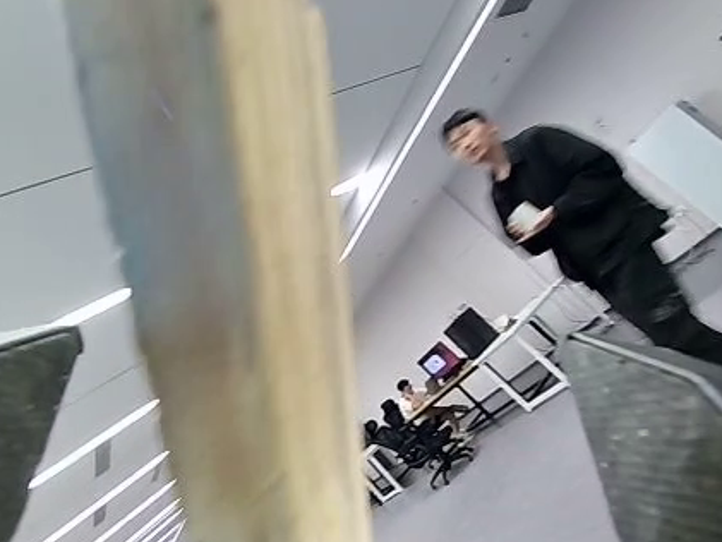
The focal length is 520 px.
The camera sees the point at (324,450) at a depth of 3.0 inches.
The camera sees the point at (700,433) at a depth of 2.5 inches.
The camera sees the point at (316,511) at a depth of 3.0 inches.
